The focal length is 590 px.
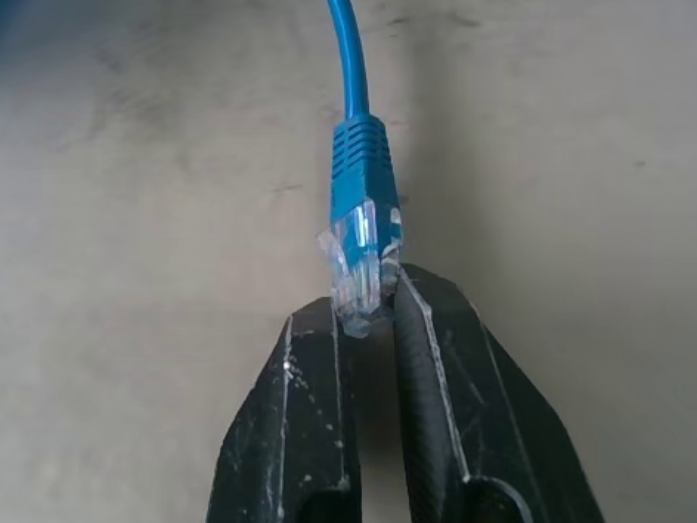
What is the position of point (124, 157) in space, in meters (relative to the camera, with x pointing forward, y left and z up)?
(0.117, 0.046, 0.021)

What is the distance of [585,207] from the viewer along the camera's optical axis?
0.365 feet

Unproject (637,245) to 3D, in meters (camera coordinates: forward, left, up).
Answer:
(0.108, -0.052, 0.003)

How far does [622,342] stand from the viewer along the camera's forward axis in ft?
0.325

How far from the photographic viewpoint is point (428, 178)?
11.4 centimetres

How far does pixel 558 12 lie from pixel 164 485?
0.127 m

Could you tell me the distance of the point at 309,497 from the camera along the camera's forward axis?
0.058 meters

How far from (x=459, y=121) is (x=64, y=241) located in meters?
0.082

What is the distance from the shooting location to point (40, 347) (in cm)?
10.1

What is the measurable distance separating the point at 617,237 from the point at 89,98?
0.111 meters

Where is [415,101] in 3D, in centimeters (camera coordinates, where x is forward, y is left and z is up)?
(12.2, -1.4, 3.3)

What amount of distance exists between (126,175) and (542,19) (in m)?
0.097

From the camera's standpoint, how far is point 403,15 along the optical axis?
0.437ft

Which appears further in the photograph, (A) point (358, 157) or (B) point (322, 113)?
(B) point (322, 113)

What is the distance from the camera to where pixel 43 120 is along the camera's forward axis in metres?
0.122

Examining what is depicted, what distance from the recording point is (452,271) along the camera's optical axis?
4.13 inches

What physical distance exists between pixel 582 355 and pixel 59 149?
10.8cm

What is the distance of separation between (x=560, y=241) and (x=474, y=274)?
17mm

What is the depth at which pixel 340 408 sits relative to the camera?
0.066m

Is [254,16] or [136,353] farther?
[254,16]

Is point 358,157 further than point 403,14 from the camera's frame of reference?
No
